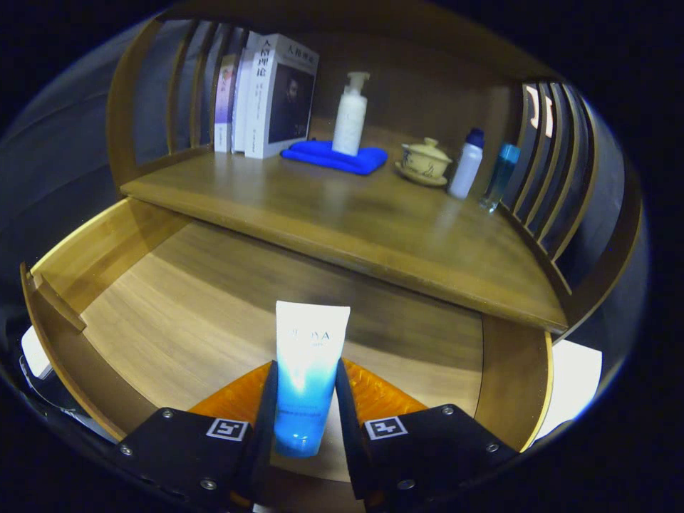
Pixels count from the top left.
### Tell which is farther away: pixel (x=234, y=201) or pixel (x=409, y=118).
pixel (x=409, y=118)

### Tell which is farther away: pixel (x=170, y=247) or pixel (x=105, y=283).
pixel (x=170, y=247)

### Tell which is farther away: pixel (x=347, y=305) or pixel (x=478, y=211).
pixel (x=478, y=211)

